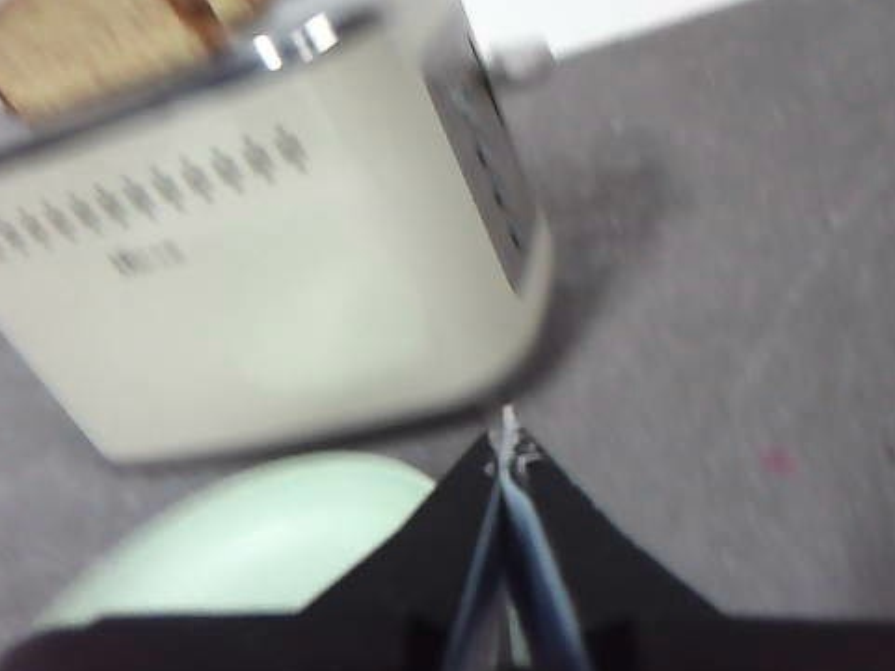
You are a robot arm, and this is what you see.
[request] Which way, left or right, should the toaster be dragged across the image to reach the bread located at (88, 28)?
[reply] Left
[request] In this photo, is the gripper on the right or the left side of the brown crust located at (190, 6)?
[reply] Right
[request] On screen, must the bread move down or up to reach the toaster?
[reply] Down
